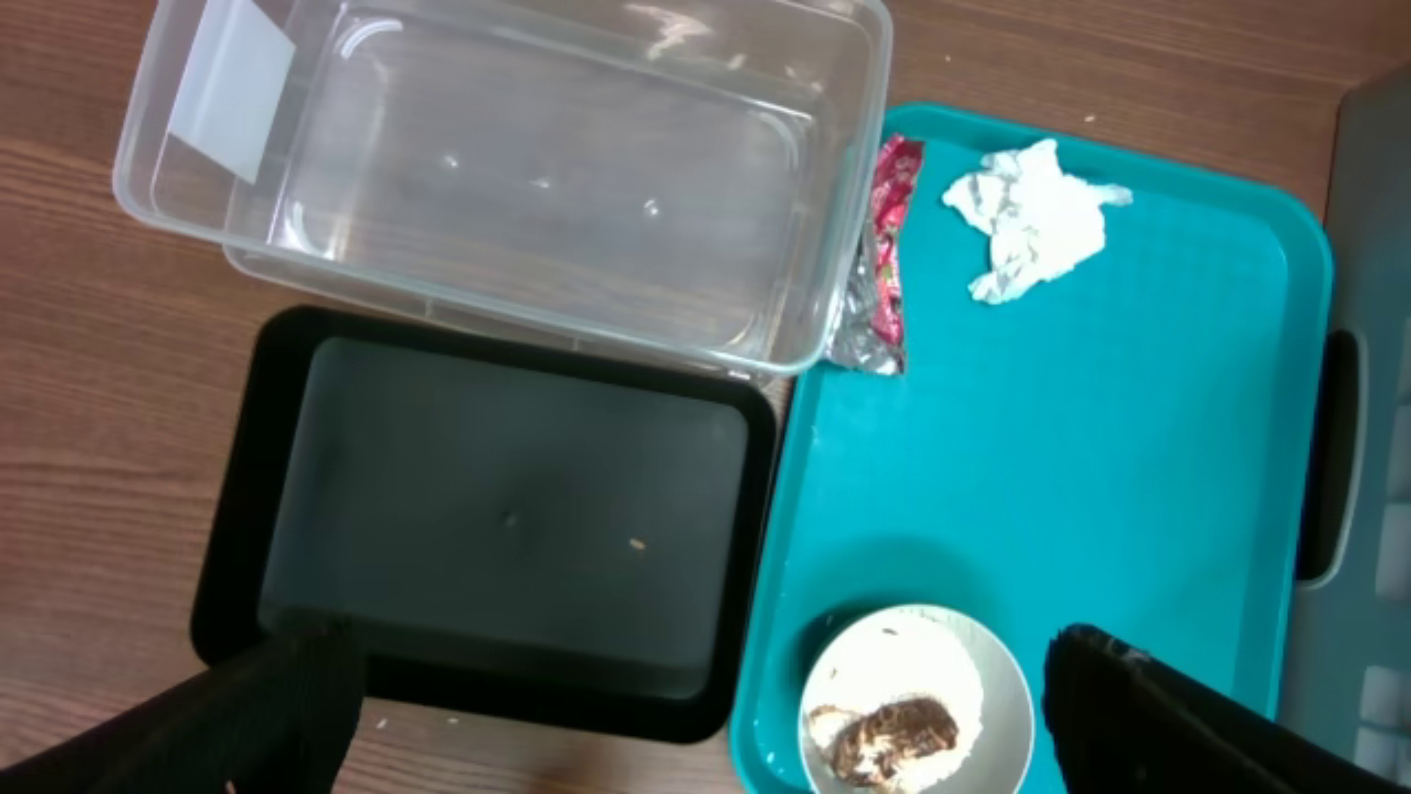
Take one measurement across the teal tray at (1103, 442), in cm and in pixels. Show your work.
Real size ≈ 30.7 cm
Edges: (785, 438), (1294, 534)
Size in pixels = √((1294 − 785)² + (534 − 438)²) = 518 px
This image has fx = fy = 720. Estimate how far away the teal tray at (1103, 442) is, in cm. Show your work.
Depth = focal length × real size / size in pixels = 720 × 30.7 / 518 = 42.7 cm
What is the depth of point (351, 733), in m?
0.095
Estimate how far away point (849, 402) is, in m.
0.415
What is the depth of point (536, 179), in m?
0.412
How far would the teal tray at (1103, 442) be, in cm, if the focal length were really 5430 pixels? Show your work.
Depth = focal length × real size / size in pixels = 5430 × 30.7 / 518 = 321.8 cm
